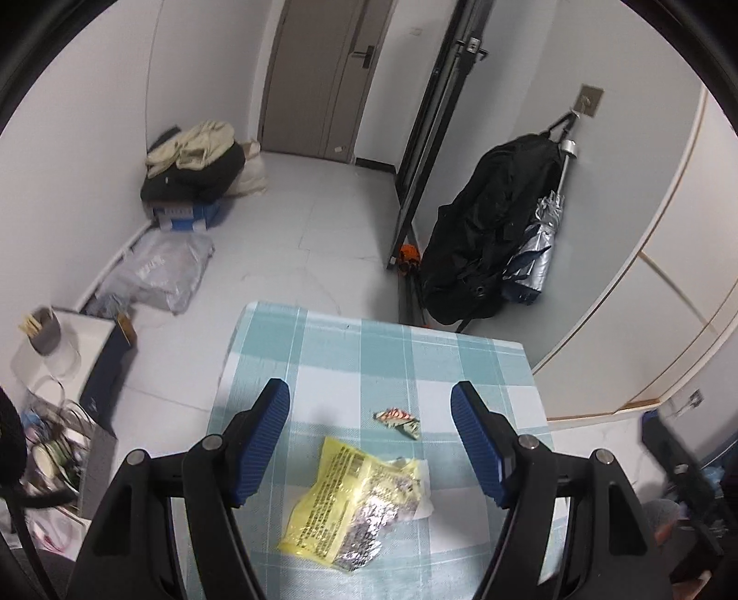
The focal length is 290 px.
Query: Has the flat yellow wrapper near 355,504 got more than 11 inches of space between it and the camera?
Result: no
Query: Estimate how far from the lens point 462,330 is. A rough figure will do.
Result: Estimated at 73 centimetres.
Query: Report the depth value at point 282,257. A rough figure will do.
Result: Looks like 110 centimetres.
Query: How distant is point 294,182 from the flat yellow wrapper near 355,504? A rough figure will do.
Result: Roughly 181 centimetres.
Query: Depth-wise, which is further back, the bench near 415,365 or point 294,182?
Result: Point 294,182 is further away.
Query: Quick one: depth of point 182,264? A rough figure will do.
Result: Looks like 78 centimetres.
